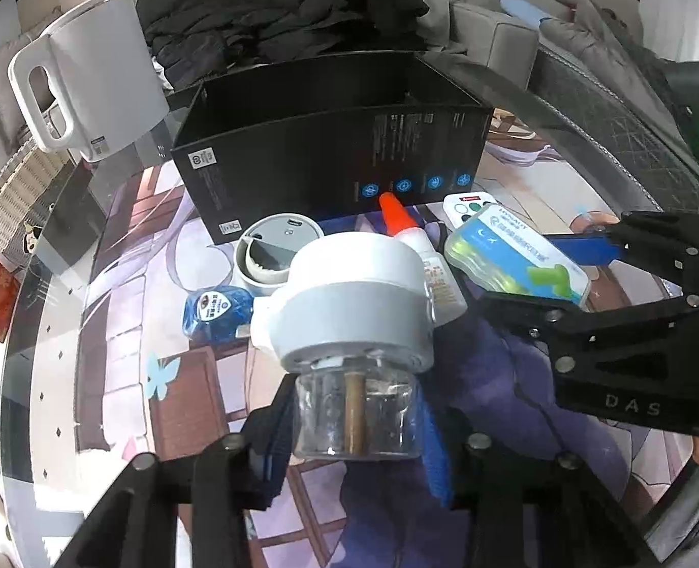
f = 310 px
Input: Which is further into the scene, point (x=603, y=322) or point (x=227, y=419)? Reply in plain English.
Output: Point (x=227, y=419), I'd say.
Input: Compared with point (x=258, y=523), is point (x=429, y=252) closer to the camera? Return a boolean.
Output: False
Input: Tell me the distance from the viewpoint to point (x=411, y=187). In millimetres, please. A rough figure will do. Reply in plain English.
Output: I'd say 181 mm.
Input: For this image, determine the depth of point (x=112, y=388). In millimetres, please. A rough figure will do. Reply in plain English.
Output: Maybe 129 mm.
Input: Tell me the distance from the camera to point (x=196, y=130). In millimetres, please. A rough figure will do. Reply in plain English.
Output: 156 mm or so.
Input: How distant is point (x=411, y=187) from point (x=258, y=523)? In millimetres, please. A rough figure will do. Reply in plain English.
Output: roughly 194 mm
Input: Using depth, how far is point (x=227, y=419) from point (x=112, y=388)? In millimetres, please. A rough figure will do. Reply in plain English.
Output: Somewhere around 78 mm.
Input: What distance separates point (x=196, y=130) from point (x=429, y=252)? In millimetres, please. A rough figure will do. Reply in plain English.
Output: Approximately 153 mm.
